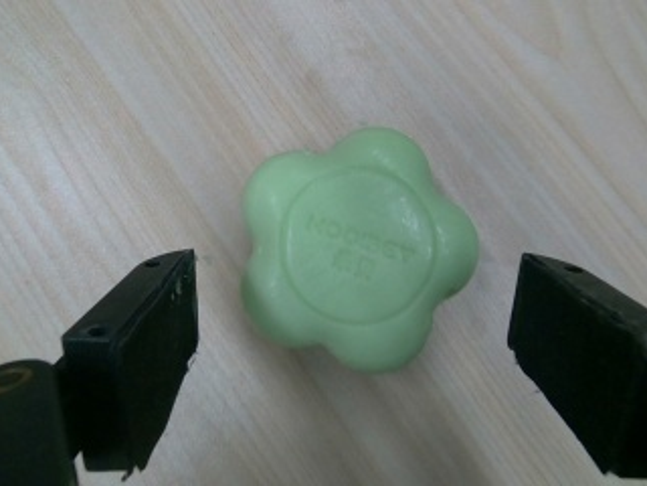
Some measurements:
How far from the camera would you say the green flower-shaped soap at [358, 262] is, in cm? Roughly 10.8 cm from the viewpoint.
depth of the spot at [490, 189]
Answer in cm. The camera is 14.8 cm from the spot at [490, 189].
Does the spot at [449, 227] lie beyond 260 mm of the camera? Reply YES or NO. NO.
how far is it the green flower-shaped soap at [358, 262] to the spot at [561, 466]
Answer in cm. I'd say 10.5 cm.
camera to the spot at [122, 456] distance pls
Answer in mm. Its depth is about 65 mm.
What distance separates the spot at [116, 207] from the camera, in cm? About 13.8 cm.
